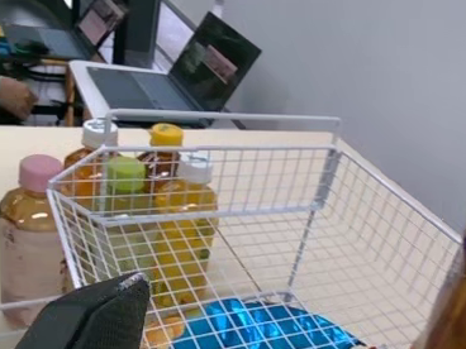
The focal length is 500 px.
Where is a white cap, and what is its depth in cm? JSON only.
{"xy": [95, 129], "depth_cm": 42.2}
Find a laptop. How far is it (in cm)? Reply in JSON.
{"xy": [217, 57], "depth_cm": 118.0}
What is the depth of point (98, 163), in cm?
30.0
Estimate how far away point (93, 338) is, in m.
0.071
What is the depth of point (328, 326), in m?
0.355
